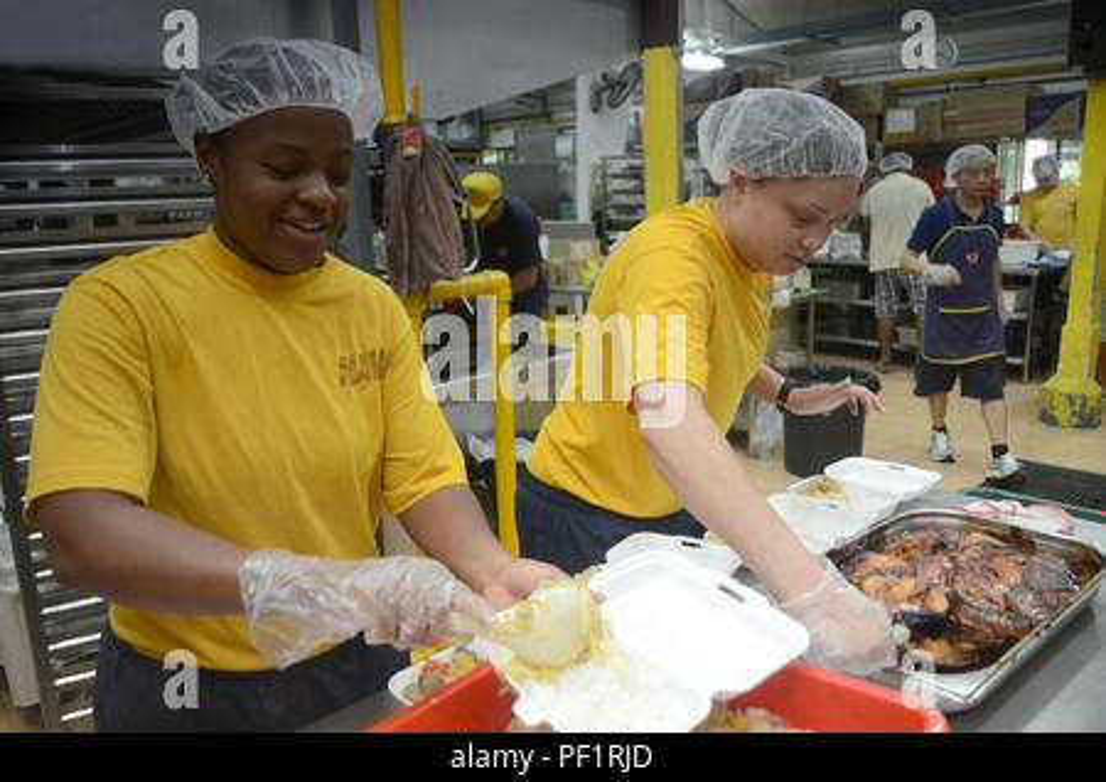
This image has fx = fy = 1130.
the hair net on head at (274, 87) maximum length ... 21 centimeters
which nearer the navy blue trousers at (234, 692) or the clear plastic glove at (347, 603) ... the clear plastic glove
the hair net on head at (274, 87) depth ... 109 centimeters
